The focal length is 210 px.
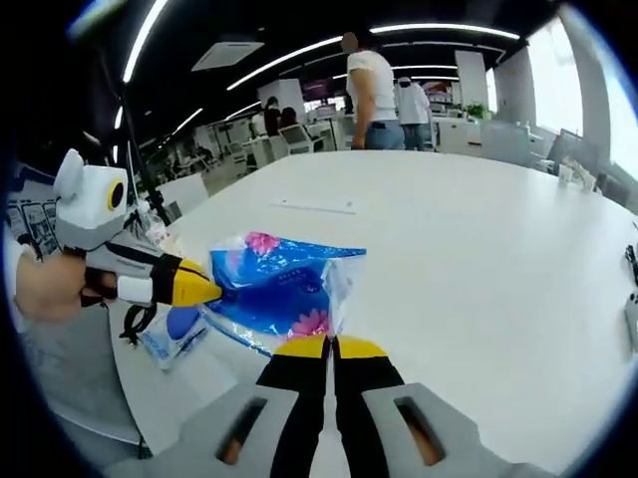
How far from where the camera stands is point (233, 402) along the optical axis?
4.9 cm

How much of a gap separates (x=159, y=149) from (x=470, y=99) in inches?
310.83

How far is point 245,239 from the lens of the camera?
0.635ft

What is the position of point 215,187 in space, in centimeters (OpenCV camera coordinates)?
(-239.1, -116.8, 394.1)

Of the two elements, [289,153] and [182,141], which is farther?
[182,141]

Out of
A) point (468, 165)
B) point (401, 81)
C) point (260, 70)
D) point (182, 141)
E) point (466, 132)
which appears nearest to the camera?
point (468, 165)

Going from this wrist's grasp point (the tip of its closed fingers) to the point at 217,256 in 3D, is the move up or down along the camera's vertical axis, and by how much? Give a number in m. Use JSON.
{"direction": "up", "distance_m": 0.043}

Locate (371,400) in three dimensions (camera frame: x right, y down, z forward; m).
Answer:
(0.014, 0.050, 0.052)

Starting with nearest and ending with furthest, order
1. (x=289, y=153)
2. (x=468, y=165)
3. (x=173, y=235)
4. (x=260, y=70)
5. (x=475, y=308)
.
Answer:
1. (x=475, y=308)
2. (x=173, y=235)
3. (x=468, y=165)
4. (x=289, y=153)
5. (x=260, y=70)

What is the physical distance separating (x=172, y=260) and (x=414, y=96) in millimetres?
2607

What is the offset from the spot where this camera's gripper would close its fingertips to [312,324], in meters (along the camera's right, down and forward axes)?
(-0.022, 0.000, 0.007)

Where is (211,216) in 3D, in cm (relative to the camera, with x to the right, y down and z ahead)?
(-39.2, -8.7, 63.2)

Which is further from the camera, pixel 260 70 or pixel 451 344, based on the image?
pixel 260 70

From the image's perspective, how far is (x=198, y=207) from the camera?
773 mm

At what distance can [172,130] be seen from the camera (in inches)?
158.42

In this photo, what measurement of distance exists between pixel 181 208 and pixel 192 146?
434.5 cm

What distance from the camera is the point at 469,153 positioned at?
7.034 feet

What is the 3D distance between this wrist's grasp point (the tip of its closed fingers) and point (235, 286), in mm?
96

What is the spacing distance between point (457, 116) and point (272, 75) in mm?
4637

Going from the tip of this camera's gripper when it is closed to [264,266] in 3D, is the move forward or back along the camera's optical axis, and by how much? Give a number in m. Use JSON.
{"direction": "forward", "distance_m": 0.045}

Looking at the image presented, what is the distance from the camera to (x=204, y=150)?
483.7 cm

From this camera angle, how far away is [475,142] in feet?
6.659

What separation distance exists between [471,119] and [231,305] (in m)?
3.317

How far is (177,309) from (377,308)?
12.73 inches

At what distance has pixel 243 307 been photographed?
15.3 centimetres

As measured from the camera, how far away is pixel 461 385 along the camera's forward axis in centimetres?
13.8

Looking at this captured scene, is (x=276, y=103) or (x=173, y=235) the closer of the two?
(x=173, y=235)
